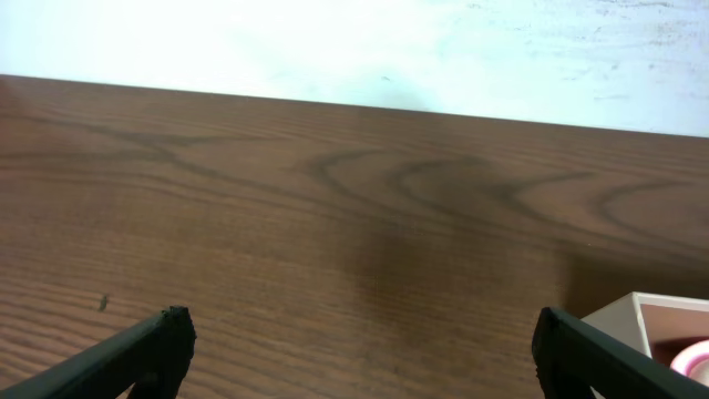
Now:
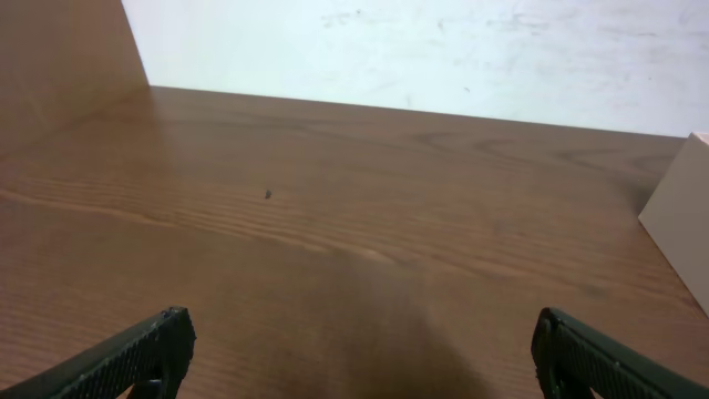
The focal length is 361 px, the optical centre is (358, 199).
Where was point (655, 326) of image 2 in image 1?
out of view
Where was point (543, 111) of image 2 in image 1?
[494, 103]
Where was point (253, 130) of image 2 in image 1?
[106, 165]
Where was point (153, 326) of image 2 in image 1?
on the gripper
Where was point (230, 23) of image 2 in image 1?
out of view
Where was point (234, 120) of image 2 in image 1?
[85, 145]
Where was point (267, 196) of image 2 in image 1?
[101, 307]
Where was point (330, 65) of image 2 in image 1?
[194, 51]
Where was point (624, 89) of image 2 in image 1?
[610, 78]
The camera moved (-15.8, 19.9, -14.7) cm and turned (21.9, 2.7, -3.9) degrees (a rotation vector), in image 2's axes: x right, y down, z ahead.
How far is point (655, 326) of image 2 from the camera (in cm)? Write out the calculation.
Match in image 1: out of view, so can't triangulate
Depth ≈ 28.0 cm
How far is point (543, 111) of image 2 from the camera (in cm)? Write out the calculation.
Match in image 1: (494, 103)
Lens distortion: small
Corrected for the turn = (494, 103) rotated by (-21.9, -2.7, 3.9) degrees = (473, 252)
Parallax in y = 252 - 111 = 141 px
Pixels from centre = 252 - 199 = 53 px
Depth = (focal length · move down - pixels from centre · move ahead) / parallax = (361 · 19.9 - 53 · (-14.7)) / 141 = (7183.9 - (-779.1)) / 141 = 7963 / 141 = 56.5 cm
